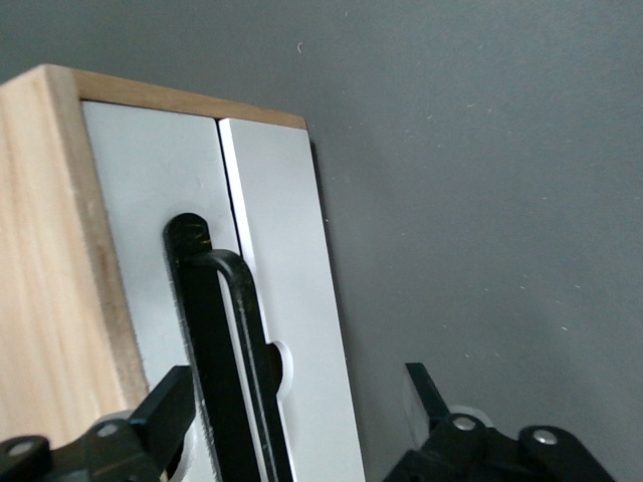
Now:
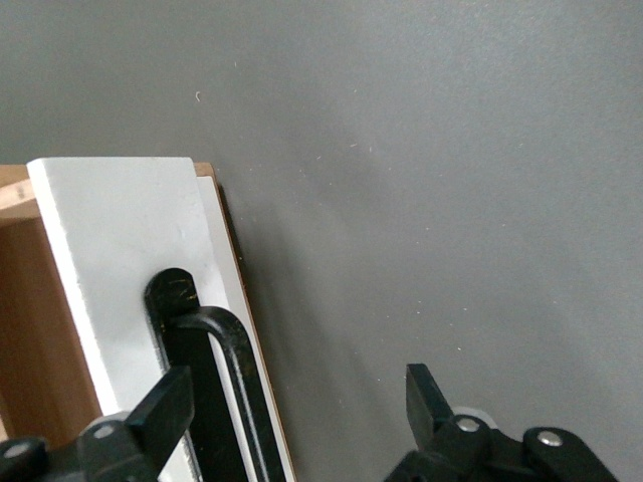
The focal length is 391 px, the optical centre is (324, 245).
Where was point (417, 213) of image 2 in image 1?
[532, 182]
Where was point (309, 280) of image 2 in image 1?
[400, 247]
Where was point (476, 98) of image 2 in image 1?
[622, 60]
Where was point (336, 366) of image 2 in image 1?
[417, 338]
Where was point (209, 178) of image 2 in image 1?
[304, 132]
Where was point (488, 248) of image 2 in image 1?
[610, 224]
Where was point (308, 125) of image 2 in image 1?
[421, 82]
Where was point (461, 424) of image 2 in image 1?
on the gripper
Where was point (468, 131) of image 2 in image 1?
[606, 96]
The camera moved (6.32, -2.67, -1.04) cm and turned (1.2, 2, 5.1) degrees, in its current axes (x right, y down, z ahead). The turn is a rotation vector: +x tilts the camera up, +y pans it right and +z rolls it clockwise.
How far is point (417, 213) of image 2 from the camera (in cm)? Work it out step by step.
Match in image 1: (532, 182)
Lens distortion: small
With the camera's turn undone = (532, 182) rotated by (-1.2, -2, -5.1) degrees = (508, 174)
Disparity in x = 508 - 417 = 91 px
Pixels from centre = 508 - 324 = 184 px
Depth = (focal length × move right - pixels from centre × move ahead) / disparity = (391 × 6.32 - 184 × (-1.04)) / 91 = (2471.12 - (-191.36)) / 91 = 2662.48 / 91 = 29.3 cm
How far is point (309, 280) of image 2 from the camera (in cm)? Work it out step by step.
Match in image 1: (400, 247)
Lens distortion: small
With the camera's turn undone = (400, 247) rotated by (-1.2, -2, -5.1) degrees = (386, 249)
Disparity in x = 386 - 309 = 77 px
Pixels from centre = 386 - 324 = 62 px
Depth = (focal length × move right - pixels from centre × move ahead) / disparity = (391 × 6.32 - 62 × (-1.04)) / 77 = (2471.12 - (-64.48)) / 77 = 2535.6 / 77 = 32.9 cm
